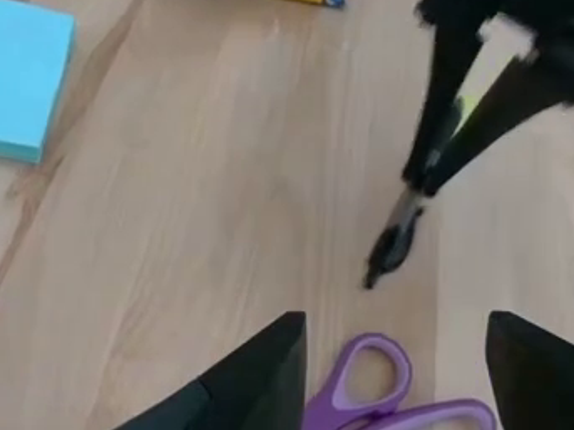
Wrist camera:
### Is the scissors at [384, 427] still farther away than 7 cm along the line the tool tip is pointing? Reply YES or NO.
YES.

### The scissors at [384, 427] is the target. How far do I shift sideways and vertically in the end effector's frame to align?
0.6 cm right and 10.0 cm down.

